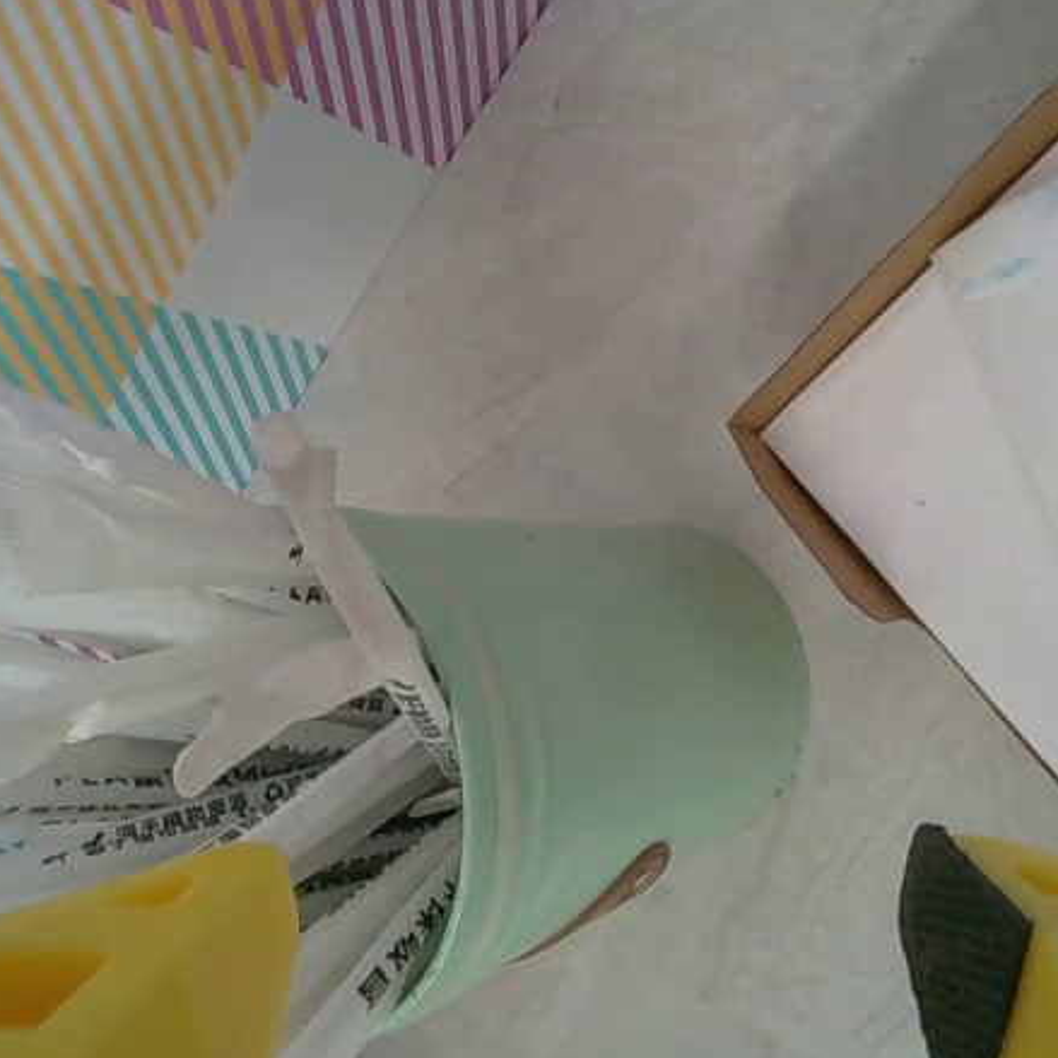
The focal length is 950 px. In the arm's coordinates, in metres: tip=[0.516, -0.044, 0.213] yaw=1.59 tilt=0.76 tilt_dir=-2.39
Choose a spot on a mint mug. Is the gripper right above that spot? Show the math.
Mint mug: at (598, 721)
Going straight down, the gripper lands at: (989, 706)
Gap right in the image ≈ -0.054 m
Gap up in the image ≈ 0.004 m
Image right, in the arm's axes = (cos(yaw), sin(yaw)) = (cos(1.59), sin(1.59)) = (-0.019, 1.000)
Image up, in the arm's axes = (-sin(yaw), cos(yaw)) = (-1.000, -0.019)
Move = gap right · image right + gap up · image up = -0.054 · (-0.019, 1.000) + 0.004 · (-1.000, -0.019) = (-0.003, -0.054) m
New position = tip + move = (0.516, -0.044) + (-0.003, -0.054) = (0.513, -0.098) m
Length of the move = √((-0.003)² + (-0.054)²) = 0.054 m
Lined up (within 0.02 m)? 0.054 ≥ 0.02, so no
